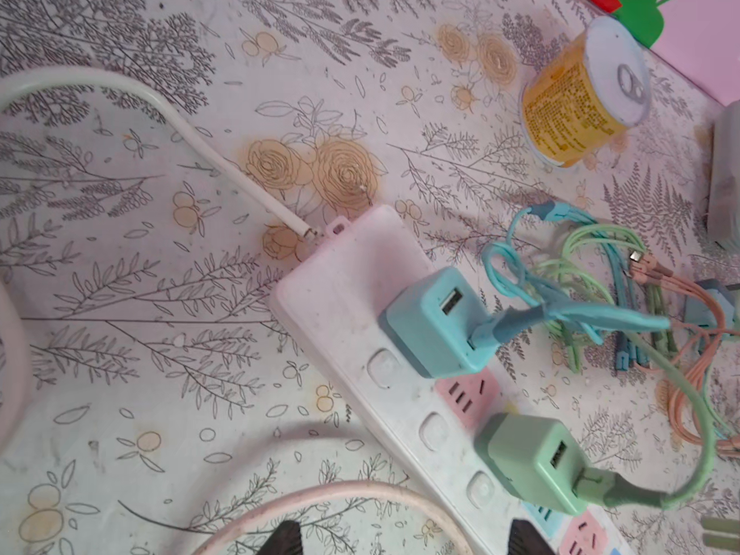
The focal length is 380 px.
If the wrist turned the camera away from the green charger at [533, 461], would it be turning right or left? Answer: left
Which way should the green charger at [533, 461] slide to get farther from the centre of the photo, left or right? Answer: right
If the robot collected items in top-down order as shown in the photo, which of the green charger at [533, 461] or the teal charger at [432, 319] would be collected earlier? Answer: the teal charger
